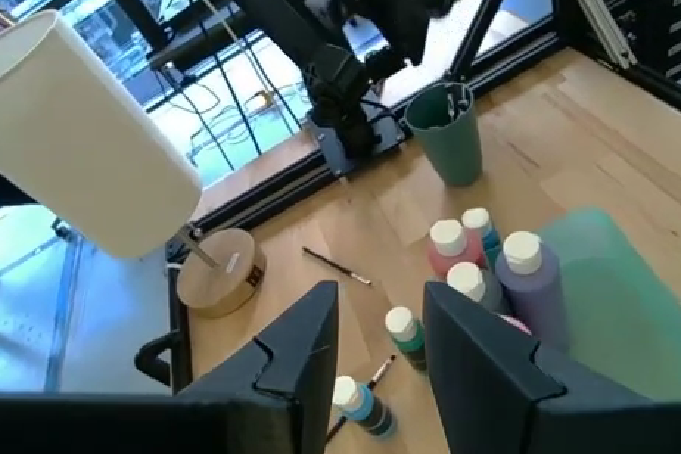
> distance gripper fingertips→the white cylinder at (30, 102)? Roughly is fine.
44 centimetres
